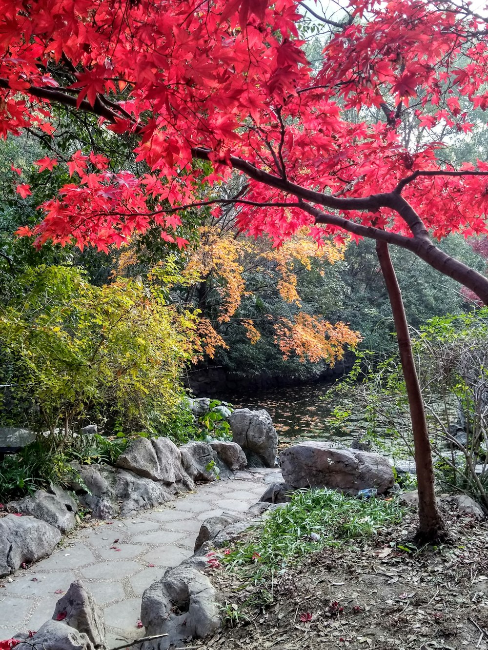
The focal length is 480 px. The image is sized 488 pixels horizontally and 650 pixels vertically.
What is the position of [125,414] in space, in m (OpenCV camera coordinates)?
(-1.51, 1.14, 6.15)

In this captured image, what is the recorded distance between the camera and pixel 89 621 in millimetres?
2500

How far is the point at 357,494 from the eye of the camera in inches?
157

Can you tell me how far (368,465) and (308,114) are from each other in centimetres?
298

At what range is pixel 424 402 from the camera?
390 cm

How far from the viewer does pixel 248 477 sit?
6.91 m

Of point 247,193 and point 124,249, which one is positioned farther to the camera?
point 124,249

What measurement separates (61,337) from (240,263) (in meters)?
8.29

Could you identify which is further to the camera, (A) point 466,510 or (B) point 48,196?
(B) point 48,196

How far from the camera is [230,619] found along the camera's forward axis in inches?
98.0

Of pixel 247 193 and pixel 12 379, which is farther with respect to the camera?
pixel 12 379

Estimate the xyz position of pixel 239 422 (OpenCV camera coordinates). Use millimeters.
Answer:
(-69, 1606, 7988)

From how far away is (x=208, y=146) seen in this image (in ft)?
6.77

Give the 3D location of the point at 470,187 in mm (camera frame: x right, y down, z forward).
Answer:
(1267, -771, 2707)

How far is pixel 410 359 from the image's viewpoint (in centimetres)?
288

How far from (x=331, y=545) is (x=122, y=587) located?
1.64 m

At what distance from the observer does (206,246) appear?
9.66m

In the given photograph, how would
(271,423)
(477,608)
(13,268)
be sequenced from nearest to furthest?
(477,608)
(13,268)
(271,423)

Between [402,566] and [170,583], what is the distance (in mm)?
1328

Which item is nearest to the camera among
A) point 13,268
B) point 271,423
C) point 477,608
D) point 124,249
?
point 477,608

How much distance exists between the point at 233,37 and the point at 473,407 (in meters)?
3.31

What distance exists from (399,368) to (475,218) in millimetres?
1629

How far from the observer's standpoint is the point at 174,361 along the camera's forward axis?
250 inches
